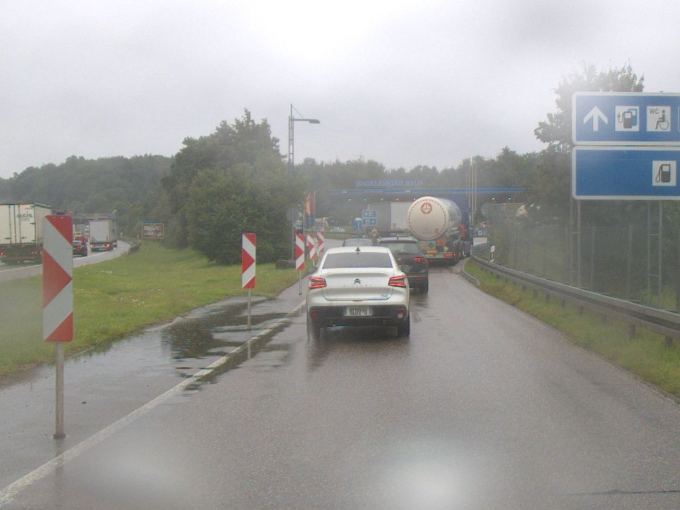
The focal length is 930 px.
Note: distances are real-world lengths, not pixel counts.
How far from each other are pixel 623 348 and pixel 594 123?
10757 millimetres

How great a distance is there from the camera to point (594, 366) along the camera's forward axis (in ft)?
38.4

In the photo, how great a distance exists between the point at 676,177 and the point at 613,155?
5.49 feet

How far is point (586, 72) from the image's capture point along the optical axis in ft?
139

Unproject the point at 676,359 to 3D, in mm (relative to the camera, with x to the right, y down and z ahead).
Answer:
(4333, 1286, 11715)

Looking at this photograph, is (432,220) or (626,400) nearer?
(626,400)

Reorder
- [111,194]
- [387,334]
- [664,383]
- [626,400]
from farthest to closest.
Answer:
[387,334], [664,383], [626,400], [111,194]

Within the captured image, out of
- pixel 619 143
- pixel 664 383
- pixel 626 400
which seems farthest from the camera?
pixel 619 143

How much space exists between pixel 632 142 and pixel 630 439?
16968mm

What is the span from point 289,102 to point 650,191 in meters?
10.3

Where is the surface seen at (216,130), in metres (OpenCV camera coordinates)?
(-10.50, -10.18, 80.68)

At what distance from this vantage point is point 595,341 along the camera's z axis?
14701mm

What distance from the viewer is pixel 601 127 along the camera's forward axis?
23.0 metres

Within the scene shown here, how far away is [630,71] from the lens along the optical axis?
141 feet

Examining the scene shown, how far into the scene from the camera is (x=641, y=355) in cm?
1259

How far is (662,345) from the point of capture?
12795 millimetres

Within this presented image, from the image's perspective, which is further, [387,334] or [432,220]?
[432,220]

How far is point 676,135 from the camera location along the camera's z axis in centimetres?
2287

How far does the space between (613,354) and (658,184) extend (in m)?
11.1

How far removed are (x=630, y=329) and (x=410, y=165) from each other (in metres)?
30.5

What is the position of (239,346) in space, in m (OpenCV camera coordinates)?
(-1.88, 1.63, 17.67)

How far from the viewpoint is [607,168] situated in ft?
75.5

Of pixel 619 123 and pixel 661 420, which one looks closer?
pixel 661 420
